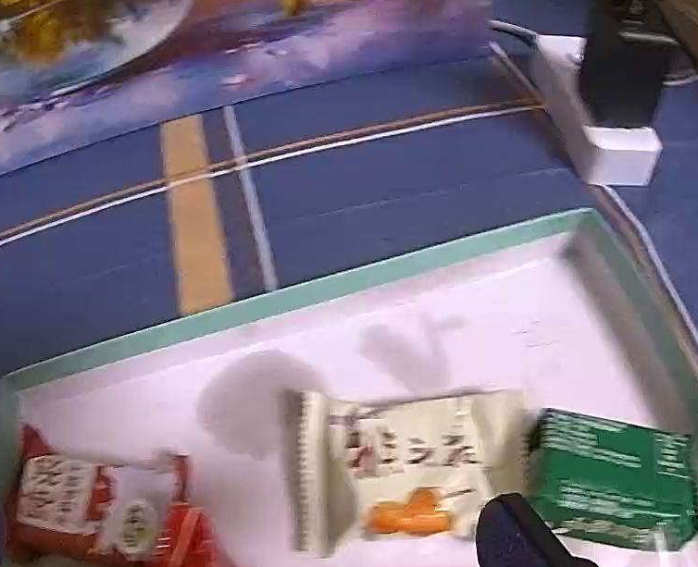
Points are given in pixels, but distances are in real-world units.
**Determine the distance from the spot at <15, 208> to the spot at <6, 67>. Reply in plain English.**
Somewhere around 9.6 cm.

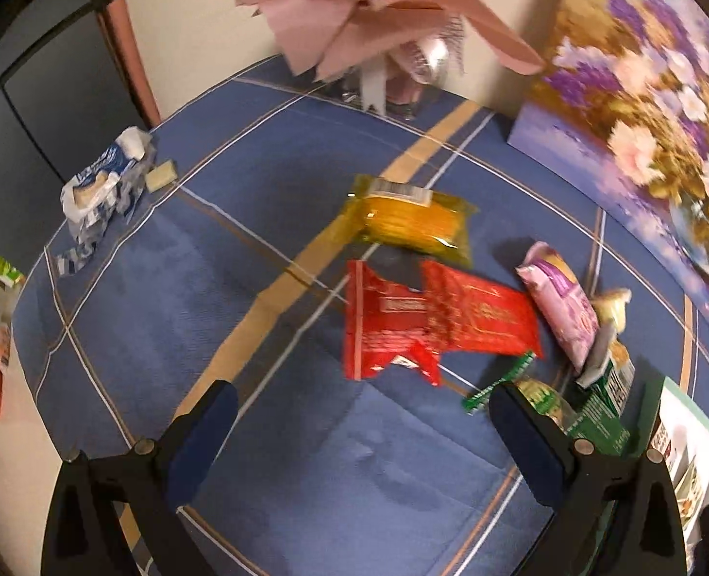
**Determine the distance from the spot at <134, 360> to the spot at <240, 77>. Reply in plain English.**
Somewhere around 50.3 cm.

